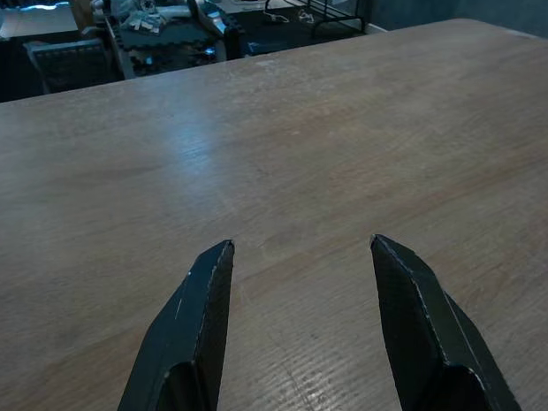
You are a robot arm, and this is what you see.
### Please verify whether the lens is less than 0.2 meters from point <528, 189>. Reply YES or NO.
NO

### How far is point <45, 159> to point <528, 189>? In m, please.
0.454 meters

### What is the depth value of point <13, 346>? In m, please.
0.210 meters

### Estimate how far point <13, 346> lies from point <332, 133> in the physical scene. In m, please.
0.325 meters

### Quick one: depth of point <332, 133>? In m, please.
0.391 meters

